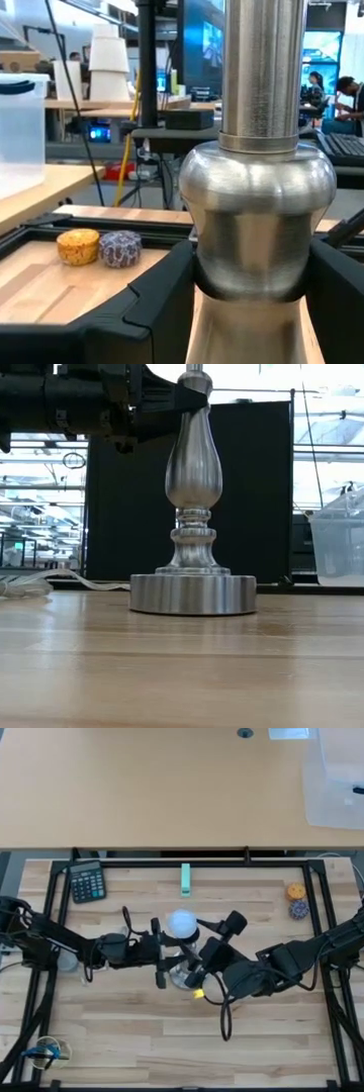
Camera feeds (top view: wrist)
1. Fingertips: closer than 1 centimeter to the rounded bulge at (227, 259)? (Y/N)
N.
